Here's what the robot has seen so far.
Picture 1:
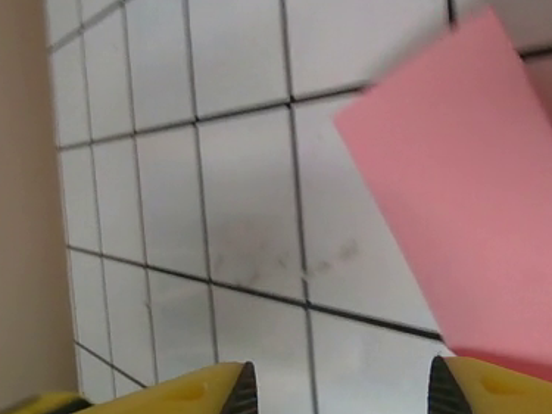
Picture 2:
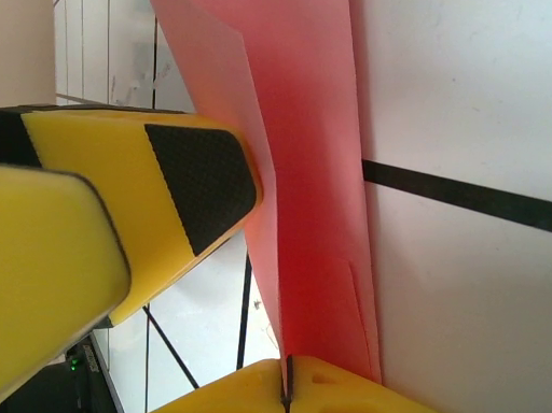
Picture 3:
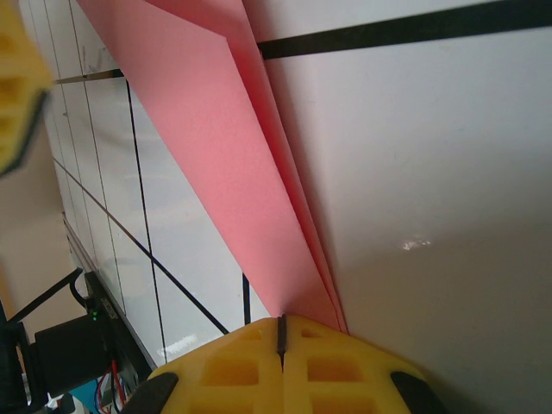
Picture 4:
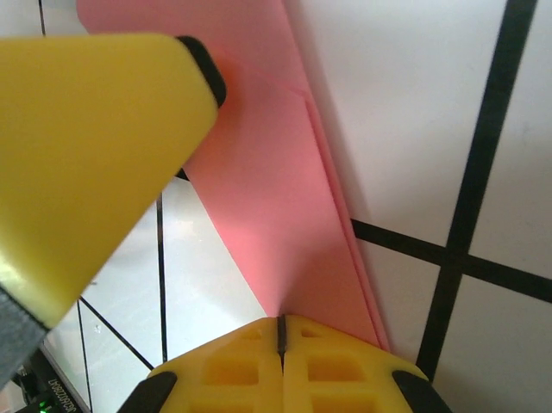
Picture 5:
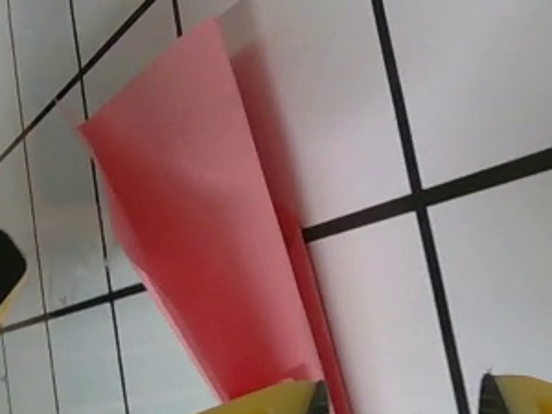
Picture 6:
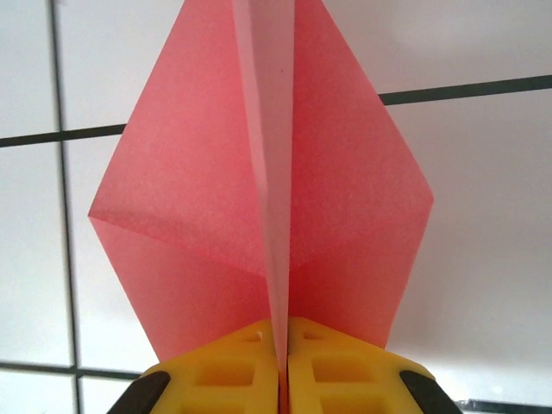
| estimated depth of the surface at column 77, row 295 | 14.2 centimeters. |
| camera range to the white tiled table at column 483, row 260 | 10.6 centimeters. |
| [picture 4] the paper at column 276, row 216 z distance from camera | 8.5 centimeters. |
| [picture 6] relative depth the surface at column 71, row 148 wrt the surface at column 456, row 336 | 3.1 centimeters. |
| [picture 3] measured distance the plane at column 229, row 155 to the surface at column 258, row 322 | 4.4 centimeters. |
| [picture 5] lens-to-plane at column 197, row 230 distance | 23.6 centimeters. |
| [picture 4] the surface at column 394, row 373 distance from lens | 6.1 centimeters. |
